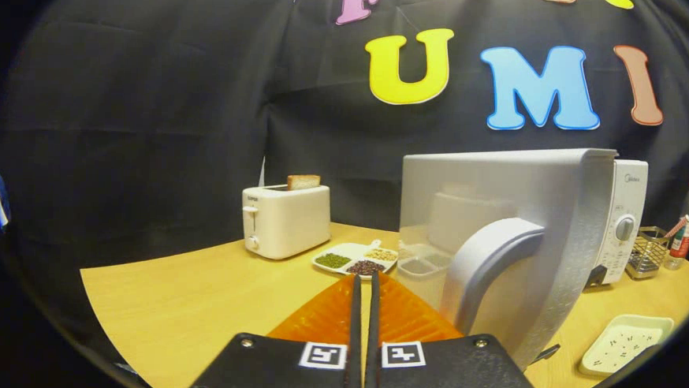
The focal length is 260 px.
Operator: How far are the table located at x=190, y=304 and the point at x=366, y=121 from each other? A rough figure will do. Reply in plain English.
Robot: My estimate is 74 cm.
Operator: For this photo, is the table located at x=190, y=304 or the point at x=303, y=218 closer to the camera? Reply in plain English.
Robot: That's the table located at x=190, y=304.
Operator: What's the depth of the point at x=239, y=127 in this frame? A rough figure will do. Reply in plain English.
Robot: Looks like 91 cm.
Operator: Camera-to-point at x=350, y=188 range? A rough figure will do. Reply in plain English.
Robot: About 85 cm.
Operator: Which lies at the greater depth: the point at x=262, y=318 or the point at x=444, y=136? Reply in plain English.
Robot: The point at x=444, y=136 is further.
